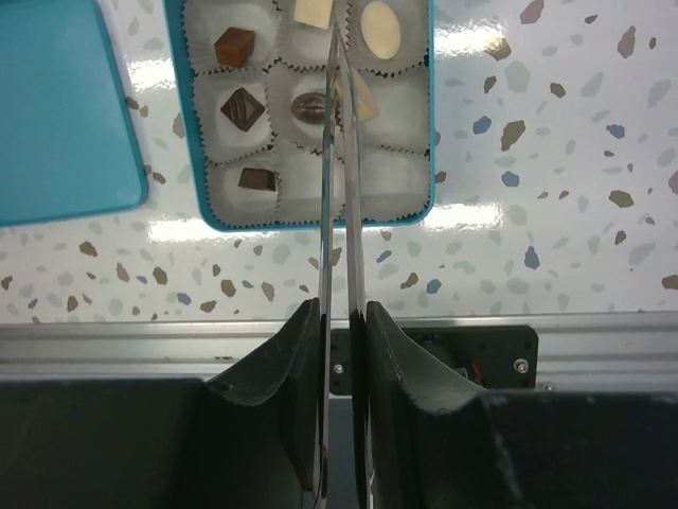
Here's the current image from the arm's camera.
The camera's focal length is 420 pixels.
### How far back from the lens is the point at (510, 303) (cm)? Roughly is fine.
38 cm.

### What's the depth to the point at (594, 170) (cm)? Roughly is fine.
34 cm.

### How far does the point at (145, 113) sit from the point at (510, 303) (cm)? Roughly is fine.
37 cm.

### Distance of the point at (594, 170) relative to the point at (244, 250) (cm)? Roughly is fine.
31 cm.

